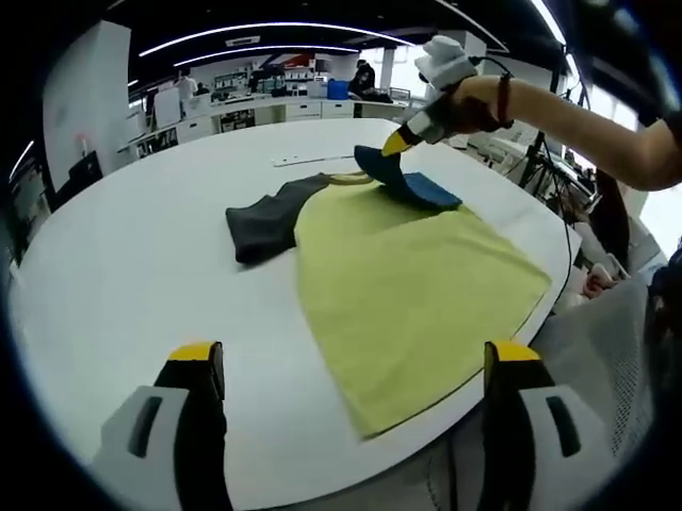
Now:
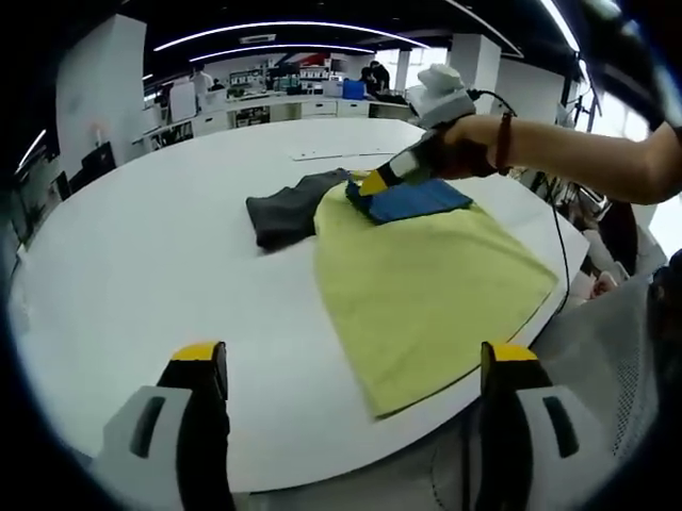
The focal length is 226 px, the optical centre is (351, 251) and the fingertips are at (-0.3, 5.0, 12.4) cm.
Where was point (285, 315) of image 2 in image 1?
[266, 333]
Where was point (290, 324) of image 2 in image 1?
[272, 342]
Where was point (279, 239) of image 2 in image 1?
[259, 253]
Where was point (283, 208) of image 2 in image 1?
[262, 220]
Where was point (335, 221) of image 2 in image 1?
[317, 230]
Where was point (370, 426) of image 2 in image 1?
[357, 446]
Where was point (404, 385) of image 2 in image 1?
[392, 403]
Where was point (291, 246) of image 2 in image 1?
[271, 260]
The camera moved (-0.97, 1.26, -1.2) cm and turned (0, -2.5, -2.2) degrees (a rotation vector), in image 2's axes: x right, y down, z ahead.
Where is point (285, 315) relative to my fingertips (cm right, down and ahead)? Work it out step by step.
In image 1: (266, 333)
Lens distortion: too large to triangulate
Depth: about 21.6 cm
Right of the camera: about -6.7 cm
Down from the camera: about 6.5 cm
Offset = (right, down, depth) - fingertips = (-6.7, 6.5, 21.6) - (-0.3, 5.0, 12.4) = (-6.4, 1.5, 9.2) cm
Between the fingers? no
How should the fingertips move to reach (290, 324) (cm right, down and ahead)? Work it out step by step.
In image 1: (272, 342)
Lens distortion: too large to triangulate
Depth: about 20.9 cm
Right of the camera: about -6.0 cm
Down from the camera: about 7.2 cm
Offset = (right, down, depth) - fingertips = (-6.0, 7.2, 20.9) - (-0.3, 5.0, 12.4) = (-5.7, 2.2, 8.5) cm
Between the fingers? no
